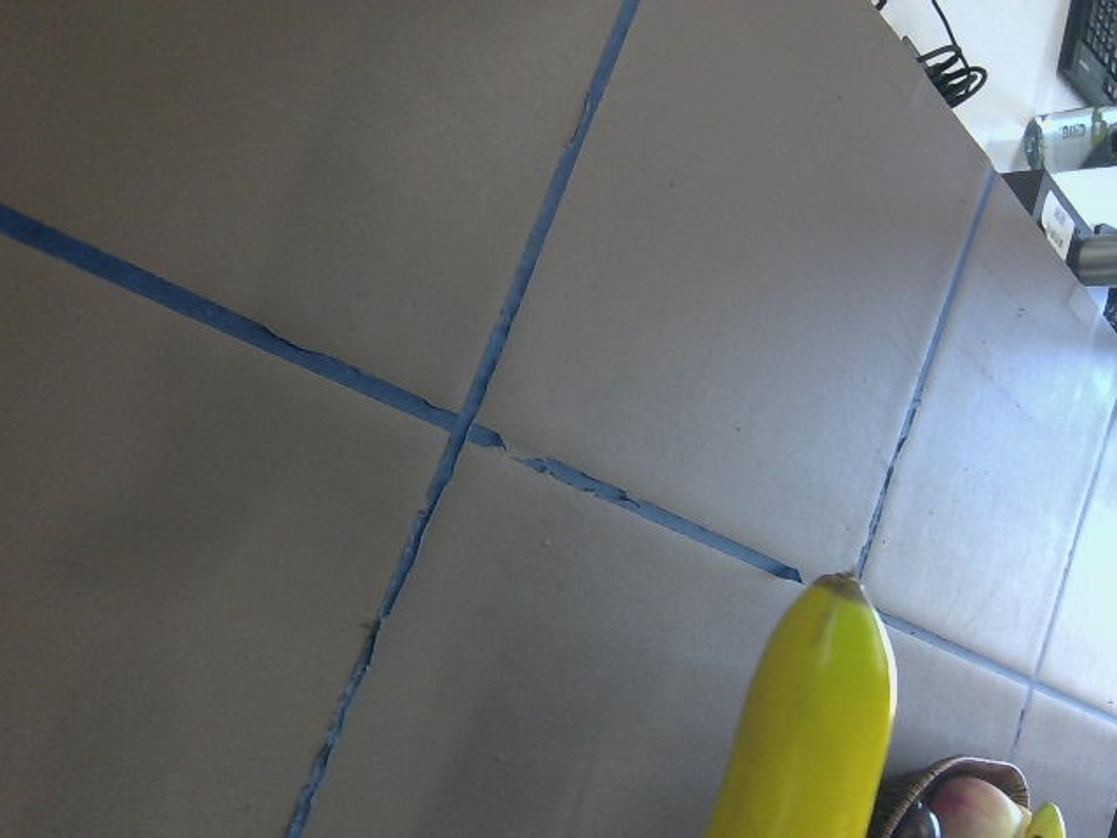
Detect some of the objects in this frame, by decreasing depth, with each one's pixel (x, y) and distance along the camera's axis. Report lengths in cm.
black keyboard: [1088, 58]; 98.1 cm
black coiled cable: [967, 70]; 72.9 cm
brown wicker basket: [894, 798]; 68.0 cm

